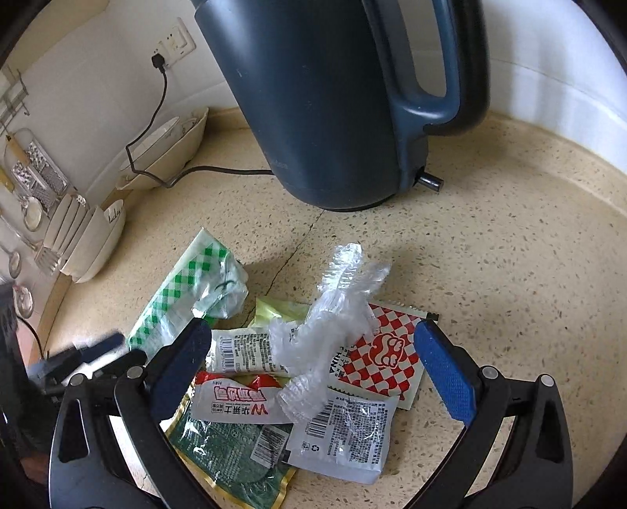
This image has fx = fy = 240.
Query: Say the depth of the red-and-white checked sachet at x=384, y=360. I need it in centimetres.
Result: 13.4
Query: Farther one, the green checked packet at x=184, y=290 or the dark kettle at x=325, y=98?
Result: green checked packet
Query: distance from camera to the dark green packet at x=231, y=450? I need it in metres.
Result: 0.116
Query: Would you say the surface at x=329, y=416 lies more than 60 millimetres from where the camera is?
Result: Yes.
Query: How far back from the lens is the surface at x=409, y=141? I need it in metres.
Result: 0.138
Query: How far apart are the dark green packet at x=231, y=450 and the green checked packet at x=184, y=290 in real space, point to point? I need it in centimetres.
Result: 11.9
